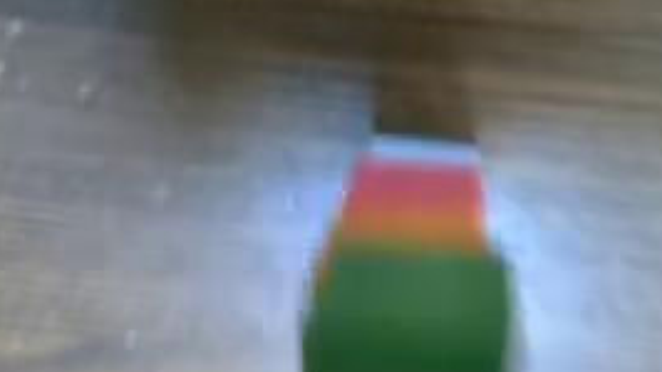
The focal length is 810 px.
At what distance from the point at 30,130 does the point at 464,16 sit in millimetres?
108

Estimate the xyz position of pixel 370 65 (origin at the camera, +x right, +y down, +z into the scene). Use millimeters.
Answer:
(10, -27, 190)

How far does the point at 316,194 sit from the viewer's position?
20.1 centimetres

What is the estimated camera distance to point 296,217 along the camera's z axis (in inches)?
7.99

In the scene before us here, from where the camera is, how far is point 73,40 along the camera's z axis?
0.20 m

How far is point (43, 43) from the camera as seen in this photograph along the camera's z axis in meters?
0.20

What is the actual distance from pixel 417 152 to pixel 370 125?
0.01 metres

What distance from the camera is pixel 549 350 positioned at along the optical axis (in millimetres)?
204

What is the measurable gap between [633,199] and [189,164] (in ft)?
0.35

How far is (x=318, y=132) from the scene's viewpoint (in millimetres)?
196

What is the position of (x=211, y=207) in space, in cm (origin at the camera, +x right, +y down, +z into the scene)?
(-2.9, 0.6, 20.6)

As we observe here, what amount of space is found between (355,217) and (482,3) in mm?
71

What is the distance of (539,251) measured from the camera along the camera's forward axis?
19.6 cm

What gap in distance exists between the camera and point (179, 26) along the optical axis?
0.19 m
